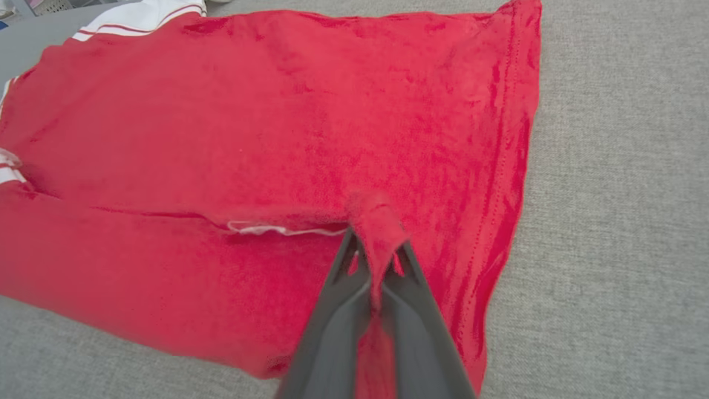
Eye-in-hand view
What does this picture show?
A gripper is pinching a fold of a red cloth item with white trim, which is spread out on a grey fabric surface.
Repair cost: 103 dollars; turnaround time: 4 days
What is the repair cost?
103 dollars
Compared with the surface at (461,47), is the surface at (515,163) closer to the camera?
Yes.
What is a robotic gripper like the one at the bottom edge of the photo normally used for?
It is used for grasping and moving objects.
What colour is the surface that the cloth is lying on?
Grey
